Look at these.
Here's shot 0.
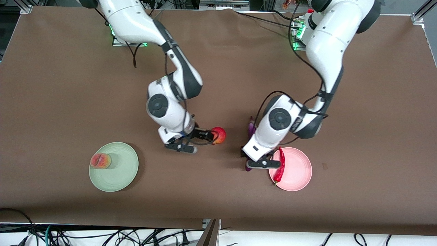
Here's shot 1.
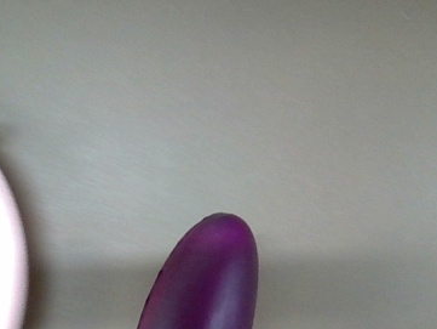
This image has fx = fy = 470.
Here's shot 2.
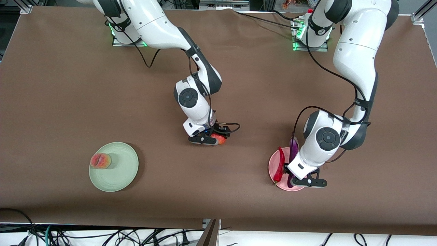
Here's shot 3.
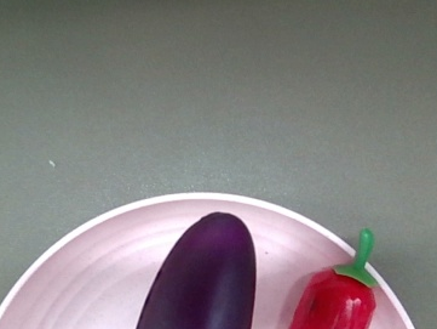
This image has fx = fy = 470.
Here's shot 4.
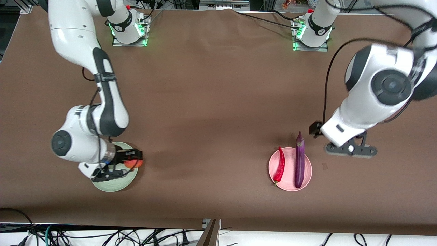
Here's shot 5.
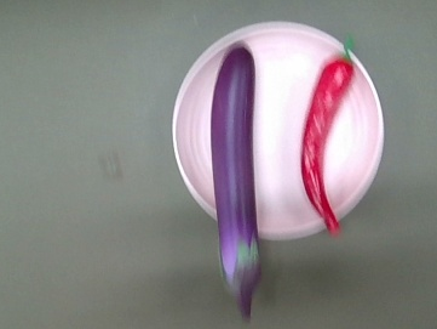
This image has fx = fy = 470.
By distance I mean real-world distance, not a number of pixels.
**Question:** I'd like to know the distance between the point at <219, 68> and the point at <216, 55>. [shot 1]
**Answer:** roughly 8 mm

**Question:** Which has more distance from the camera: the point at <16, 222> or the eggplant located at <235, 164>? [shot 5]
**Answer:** I'd go with the point at <16, 222>.

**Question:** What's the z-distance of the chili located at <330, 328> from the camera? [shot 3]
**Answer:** Depth: 186 mm.

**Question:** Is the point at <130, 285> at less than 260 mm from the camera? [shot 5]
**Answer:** no

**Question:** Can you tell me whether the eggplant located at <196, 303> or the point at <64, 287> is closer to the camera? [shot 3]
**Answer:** Should be the eggplant located at <196, 303>.

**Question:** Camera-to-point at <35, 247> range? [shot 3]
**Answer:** Roughly 224 mm from the viewpoint.

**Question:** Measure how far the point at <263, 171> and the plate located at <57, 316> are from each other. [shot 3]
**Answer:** Somewhere around 117 mm.

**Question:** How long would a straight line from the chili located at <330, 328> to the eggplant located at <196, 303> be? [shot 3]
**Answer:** Around 70 mm, point to point.

